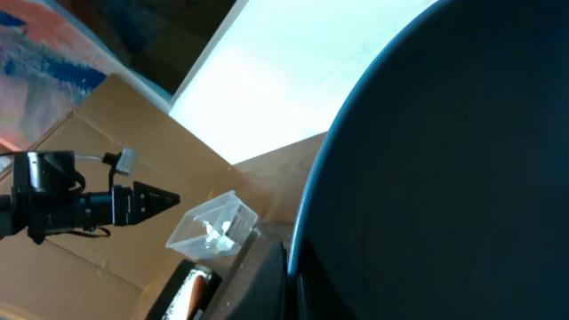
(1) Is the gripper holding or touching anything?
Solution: It's hard to be sure, but a large dark object with a curved rim is right up against the gripper.
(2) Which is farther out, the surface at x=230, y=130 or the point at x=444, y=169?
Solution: The surface at x=230, y=130
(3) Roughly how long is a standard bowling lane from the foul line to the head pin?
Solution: About 18 metres (60 feet)
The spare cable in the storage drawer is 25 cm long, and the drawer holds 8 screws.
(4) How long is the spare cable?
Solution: 25 cm
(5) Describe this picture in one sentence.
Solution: A tilted view of a workspace with a black robot arm on the left, a clear plastic box on a brown surface, and a large dark curved object close to the camera on the right.
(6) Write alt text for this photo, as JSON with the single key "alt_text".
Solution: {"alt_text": "Tilted close-up view of a large dark curved object, with a clear plastic box and a black robot arm in the background"}
